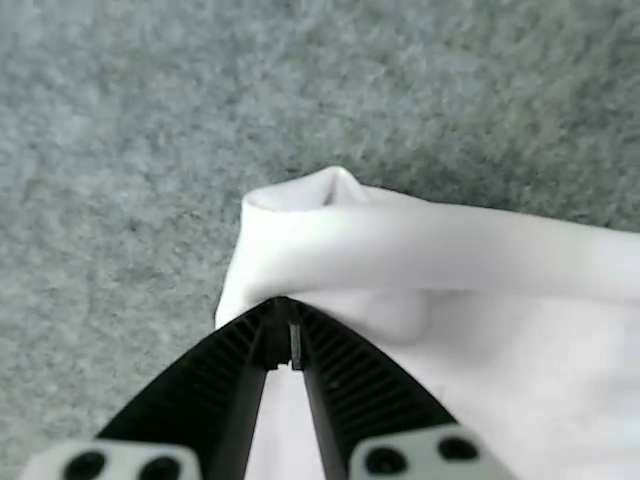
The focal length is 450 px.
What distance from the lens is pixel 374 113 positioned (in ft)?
0.35

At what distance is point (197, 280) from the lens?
13.1 cm

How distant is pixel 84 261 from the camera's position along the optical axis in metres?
0.13

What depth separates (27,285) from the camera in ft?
0.43

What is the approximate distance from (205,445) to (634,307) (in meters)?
0.11

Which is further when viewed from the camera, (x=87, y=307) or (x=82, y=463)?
(x=87, y=307)

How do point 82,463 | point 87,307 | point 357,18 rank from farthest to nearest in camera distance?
point 87,307 → point 357,18 → point 82,463

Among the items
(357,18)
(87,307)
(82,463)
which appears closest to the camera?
(82,463)

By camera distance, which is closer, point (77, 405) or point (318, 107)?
point (318, 107)

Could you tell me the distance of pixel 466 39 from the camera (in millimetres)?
101

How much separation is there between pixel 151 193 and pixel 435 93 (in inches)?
2.95

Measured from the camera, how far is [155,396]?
8.9 cm

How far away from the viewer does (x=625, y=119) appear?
0.11 metres

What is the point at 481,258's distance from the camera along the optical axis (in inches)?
4.57

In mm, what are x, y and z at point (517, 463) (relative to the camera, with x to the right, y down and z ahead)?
(64, 70, 140)

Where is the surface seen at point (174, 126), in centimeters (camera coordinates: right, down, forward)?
(-3.3, -2.6, 11.1)

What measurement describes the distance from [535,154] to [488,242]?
24 mm

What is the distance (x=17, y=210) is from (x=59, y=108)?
0.03 metres

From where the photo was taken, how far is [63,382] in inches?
5.87

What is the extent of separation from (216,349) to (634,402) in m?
0.12

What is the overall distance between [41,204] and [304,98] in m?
0.07

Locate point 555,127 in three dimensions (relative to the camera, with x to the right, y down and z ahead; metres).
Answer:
(0.059, -0.025, 0.109)
